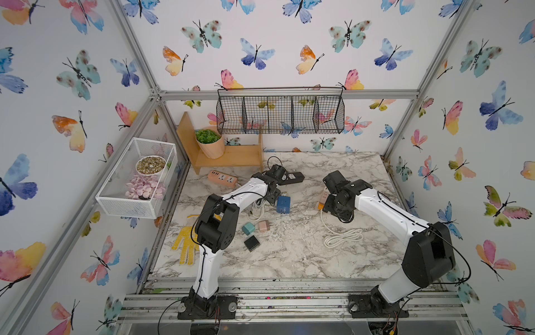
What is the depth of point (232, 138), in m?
1.207
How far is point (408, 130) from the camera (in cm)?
107.7
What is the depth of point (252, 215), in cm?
97.9
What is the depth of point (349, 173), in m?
1.154
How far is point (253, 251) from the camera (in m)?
0.883
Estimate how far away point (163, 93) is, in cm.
94.0
